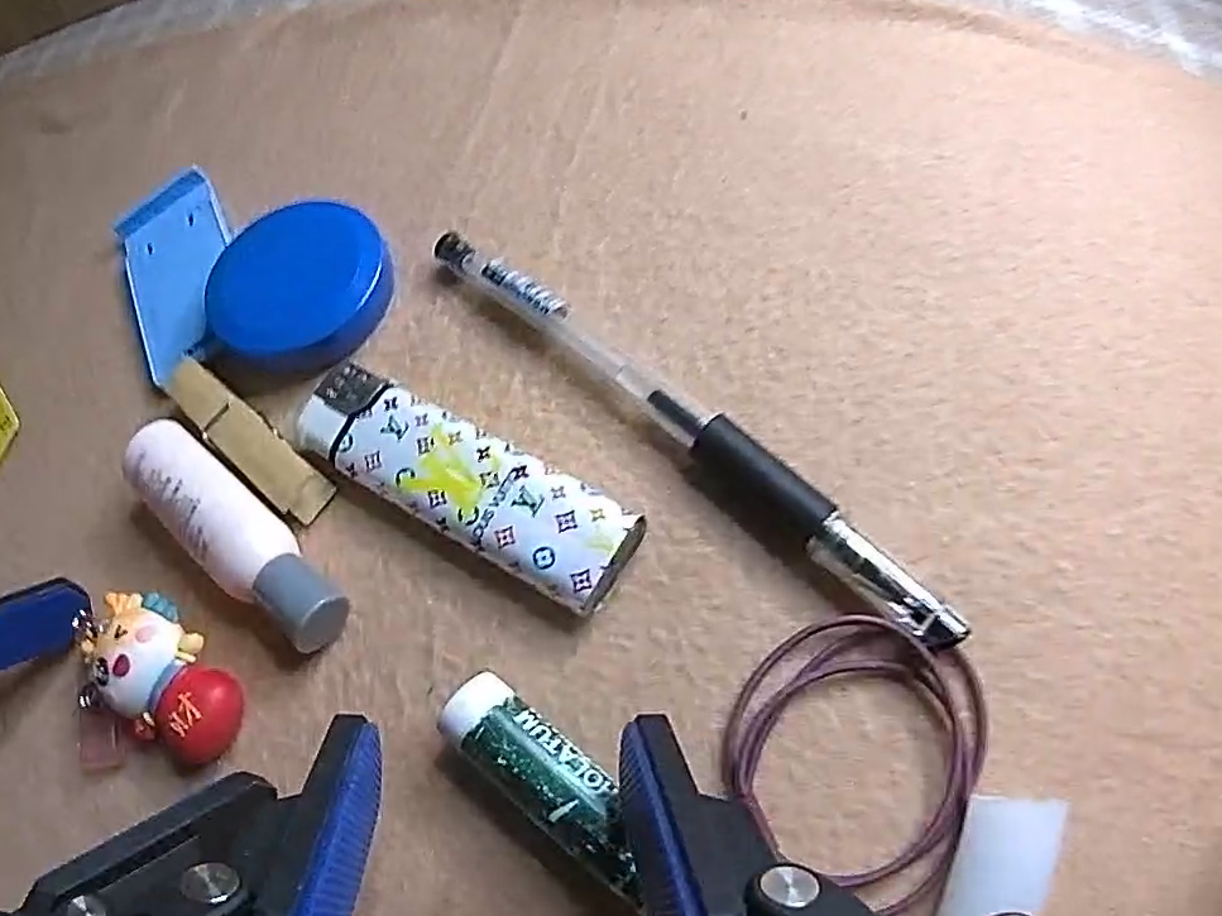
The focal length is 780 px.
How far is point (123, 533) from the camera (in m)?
0.197
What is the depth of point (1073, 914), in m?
0.109
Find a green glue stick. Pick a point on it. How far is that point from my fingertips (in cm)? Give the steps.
Where the fingertips would meet: pixel (503, 748), depth ≈ 12.9 cm
Green glue stick: pixel (544, 783), depth ≈ 13.3 cm
Forward = object depth - fingertip depth = 13.3 - 12.9 = 0.4 cm
Right of the fingertips ≈ 0.7 cm
Down from the fingertips ≈ 0.8 cm
Distance = √(forward² + right² + down²) = √(0.4² + 0.7² + 0.8²) = 1.1 cm
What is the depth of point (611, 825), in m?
0.129
